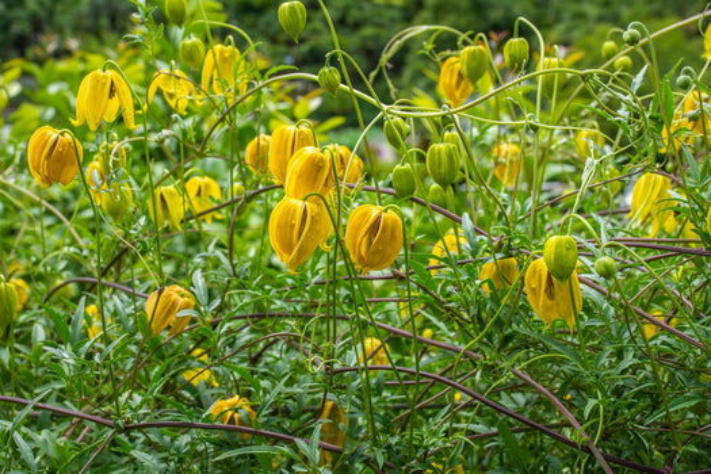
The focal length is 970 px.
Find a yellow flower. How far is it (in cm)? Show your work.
Location: (298, 229)
Opposite edges: (283, 262), (310, 201)
Apparent span = sqrt((310 - 283)^2 + (262 - 201)^2) = 67 px
True span ≈ 3.5 cm
Depth = focal length * true span / apparent span = 970 * 3.5 / 67 = 50.7 cm
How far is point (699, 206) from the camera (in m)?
0.561
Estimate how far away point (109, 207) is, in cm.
60.3
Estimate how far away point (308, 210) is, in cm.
50.9
